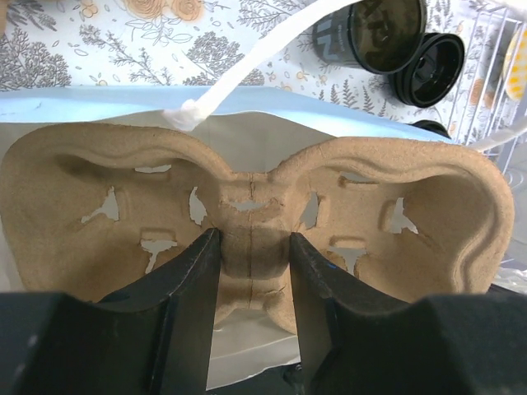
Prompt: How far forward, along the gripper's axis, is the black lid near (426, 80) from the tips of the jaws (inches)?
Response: Looking down the gripper's axis, the fingertips are behind the black lid near (426, 80) by 12.1 inches.

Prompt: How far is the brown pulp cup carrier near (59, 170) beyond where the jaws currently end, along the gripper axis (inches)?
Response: In the pointing direction, the distance still to close between the jaws and the brown pulp cup carrier near (59, 170) is 0.7 inches.

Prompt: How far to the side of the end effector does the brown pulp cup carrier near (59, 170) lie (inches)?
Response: Measured left/right from the fingertips, the brown pulp cup carrier near (59, 170) sits 3.3 inches left.

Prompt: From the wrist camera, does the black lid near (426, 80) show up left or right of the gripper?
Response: To reach the black lid near (426, 80), the hand has to go right.

